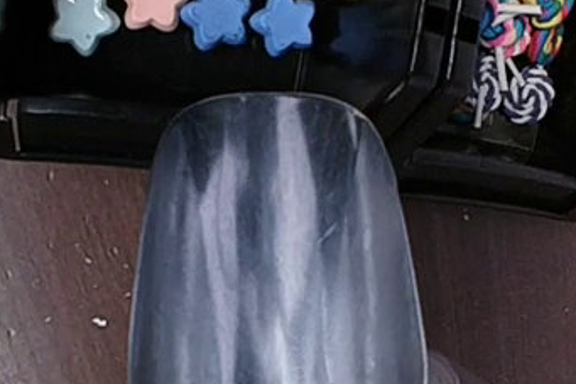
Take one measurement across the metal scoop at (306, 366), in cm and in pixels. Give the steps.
Physical size ≈ 5.5 cm
Edges: (130, 366), (424, 366)
Size in the image = 424 - 130 = 294 px
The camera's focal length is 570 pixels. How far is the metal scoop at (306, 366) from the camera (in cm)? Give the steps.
Distance from the camera = focal length · physical size / size in the image = 570 · 5.5 / 294 = 10.7 cm
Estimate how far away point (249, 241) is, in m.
0.11
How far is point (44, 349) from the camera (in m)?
0.20
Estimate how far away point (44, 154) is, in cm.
16.0
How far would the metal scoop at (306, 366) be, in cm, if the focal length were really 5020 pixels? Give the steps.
Distance from the camera = focal length · physical size / size in the image = 5020 · 5.5 / 294 = 93.9 cm
